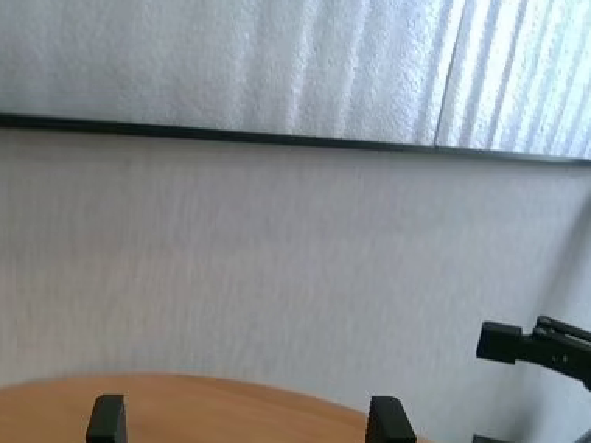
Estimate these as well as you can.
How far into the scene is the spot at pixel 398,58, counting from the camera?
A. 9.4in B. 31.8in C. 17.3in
B

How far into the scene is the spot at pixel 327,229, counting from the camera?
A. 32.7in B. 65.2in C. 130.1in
A

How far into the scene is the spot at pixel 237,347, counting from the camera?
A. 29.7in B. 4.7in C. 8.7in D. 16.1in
A

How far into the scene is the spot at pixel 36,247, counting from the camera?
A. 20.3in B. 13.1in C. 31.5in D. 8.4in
A

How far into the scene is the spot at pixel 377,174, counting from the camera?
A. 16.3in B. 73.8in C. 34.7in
C

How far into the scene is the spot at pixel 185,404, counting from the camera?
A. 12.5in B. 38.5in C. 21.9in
C

